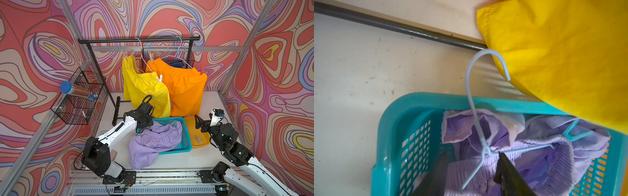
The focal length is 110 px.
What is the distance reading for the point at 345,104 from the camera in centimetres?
16.8

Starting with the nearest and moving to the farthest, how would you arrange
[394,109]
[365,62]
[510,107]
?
[394,109] → [510,107] → [365,62]

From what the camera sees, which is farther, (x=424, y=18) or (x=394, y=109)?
(x=424, y=18)

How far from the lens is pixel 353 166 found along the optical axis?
17.9 cm

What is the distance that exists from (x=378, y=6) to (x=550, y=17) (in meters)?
0.25

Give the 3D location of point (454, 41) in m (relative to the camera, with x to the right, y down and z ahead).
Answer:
(-0.029, -0.086, 0.183)

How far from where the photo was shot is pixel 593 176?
0.692 ft

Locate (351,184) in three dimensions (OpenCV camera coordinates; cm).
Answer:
(-19.8, 13.6, 18.0)

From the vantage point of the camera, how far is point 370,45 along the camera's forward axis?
0.554 ft

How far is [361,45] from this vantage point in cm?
16.6

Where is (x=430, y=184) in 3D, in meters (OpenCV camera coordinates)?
(-0.023, 0.046, 0.061)

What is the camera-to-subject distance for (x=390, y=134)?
0.313ft

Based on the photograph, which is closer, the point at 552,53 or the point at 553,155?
the point at 552,53

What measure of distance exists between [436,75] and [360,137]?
15.3 centimetres

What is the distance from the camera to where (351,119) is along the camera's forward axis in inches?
6.76

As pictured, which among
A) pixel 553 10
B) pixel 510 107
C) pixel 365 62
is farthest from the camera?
pixel 365 62

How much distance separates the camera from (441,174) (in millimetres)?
73

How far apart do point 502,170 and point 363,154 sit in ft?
0.75

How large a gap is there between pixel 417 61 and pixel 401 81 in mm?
42

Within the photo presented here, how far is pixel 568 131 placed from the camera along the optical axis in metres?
0.19

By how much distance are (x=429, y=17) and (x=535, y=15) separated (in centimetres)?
16.3

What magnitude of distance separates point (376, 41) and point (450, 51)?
0.11m

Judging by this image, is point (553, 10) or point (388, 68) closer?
point (553, 10)
